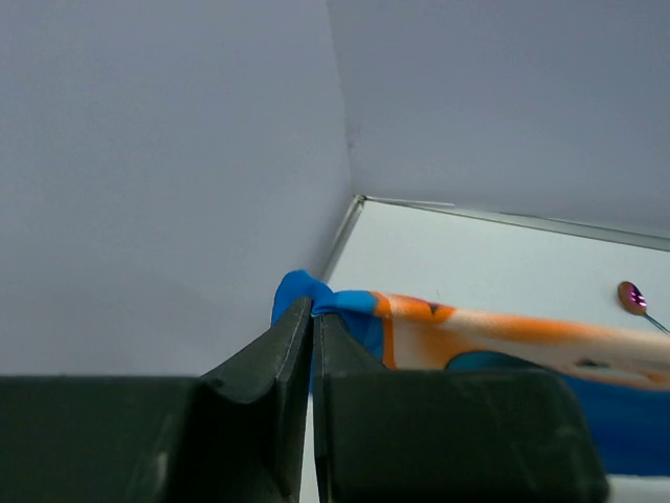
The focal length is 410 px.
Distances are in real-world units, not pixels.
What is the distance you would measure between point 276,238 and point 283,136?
0.151 m

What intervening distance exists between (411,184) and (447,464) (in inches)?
33.22

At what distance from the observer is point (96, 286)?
0.347 m

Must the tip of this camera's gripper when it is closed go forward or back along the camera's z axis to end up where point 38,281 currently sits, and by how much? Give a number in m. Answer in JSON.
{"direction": "forward", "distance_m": 0.149}

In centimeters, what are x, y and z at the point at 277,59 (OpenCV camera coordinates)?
(-7.0, -26.2, 53.5)

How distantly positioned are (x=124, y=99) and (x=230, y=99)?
0.487 feet

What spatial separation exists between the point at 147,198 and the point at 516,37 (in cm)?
53.3

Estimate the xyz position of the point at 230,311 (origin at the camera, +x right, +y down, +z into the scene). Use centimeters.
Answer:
(-13.6, 7.3, 55.4)

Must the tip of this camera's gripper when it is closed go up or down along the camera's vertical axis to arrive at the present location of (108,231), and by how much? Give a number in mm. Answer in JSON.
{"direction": "up", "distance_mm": 40}

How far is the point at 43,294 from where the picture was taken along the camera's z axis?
304 mm

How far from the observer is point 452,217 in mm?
817

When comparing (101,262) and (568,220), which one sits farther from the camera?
(568,220)

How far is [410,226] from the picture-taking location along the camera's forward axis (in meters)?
0.816

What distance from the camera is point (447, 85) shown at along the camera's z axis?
657 mm

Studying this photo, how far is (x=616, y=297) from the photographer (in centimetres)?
65.2

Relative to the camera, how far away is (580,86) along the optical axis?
581mm

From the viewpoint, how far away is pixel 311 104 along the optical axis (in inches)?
25.56

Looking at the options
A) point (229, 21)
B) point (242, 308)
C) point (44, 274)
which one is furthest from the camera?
point (242, 308)

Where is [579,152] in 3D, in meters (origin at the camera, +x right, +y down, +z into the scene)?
(0.403, -0.171, 0.656)

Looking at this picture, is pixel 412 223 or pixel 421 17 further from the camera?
pixel 412 223

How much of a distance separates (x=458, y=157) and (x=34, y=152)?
65.5cm

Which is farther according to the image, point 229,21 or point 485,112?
point 485,112

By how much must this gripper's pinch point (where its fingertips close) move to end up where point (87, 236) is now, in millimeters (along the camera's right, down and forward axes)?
(-192, -35, 179)

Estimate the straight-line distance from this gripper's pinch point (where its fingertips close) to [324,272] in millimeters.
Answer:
629

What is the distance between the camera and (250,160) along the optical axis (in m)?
0.525

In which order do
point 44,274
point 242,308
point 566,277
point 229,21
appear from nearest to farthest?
point 44,274 → point 229,21 → point 242,308 → point 566,277

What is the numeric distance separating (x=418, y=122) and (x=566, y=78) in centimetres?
23.5
